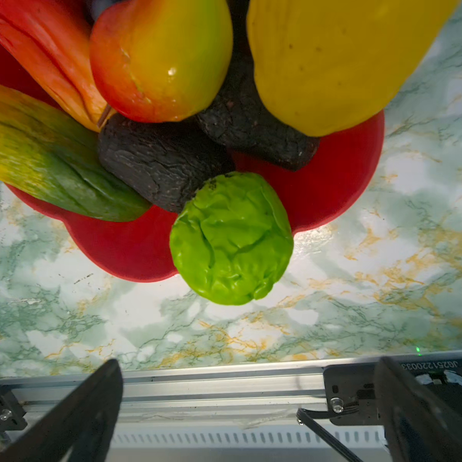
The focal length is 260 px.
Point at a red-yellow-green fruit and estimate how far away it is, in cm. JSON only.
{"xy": [161, 44], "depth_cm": 9.8}
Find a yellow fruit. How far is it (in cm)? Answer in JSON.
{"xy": [338, 53], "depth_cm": 8.8}
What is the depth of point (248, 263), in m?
0.124
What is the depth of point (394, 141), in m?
0.184
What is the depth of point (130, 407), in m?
0.318
